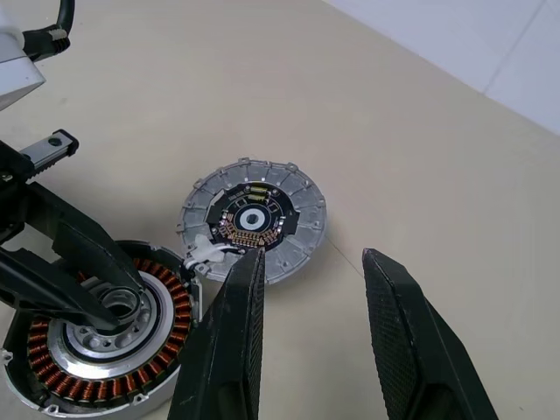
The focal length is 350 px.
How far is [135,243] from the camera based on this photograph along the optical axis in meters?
0.202

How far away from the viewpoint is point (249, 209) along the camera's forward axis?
220 millimetres

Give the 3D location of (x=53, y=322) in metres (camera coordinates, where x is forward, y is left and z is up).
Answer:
(0.167, 0.107, -0.054)

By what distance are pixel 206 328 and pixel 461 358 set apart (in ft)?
0.159

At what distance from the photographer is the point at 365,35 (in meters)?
0.490

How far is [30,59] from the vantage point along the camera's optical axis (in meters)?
0.131

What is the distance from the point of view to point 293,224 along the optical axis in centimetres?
21.0

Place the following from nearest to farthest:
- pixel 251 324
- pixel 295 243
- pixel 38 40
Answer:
pixel 251 324 → pixel 38 40 → pixel 295 243

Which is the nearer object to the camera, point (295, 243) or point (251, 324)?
point (251, 324)

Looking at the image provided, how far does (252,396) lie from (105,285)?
0.143m

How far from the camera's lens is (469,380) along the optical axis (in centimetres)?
6.0

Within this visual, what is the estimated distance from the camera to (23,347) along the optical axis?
0.161 metres

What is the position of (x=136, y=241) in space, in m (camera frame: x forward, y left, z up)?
(0.203, 0.082, -0.018)

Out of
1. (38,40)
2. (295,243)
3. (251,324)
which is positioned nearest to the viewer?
(251,324)

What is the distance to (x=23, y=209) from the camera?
0.161 m

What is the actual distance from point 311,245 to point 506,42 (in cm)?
36.7

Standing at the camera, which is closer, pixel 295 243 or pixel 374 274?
pixel 374 274

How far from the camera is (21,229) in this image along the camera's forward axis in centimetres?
16.8

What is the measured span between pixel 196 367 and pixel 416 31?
52.8 cm

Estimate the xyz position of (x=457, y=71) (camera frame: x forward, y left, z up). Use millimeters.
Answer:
(439, -230, 177)

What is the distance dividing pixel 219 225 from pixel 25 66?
125 mm

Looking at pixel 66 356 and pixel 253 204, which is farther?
pixel 253 204

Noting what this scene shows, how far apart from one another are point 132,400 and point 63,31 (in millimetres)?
160
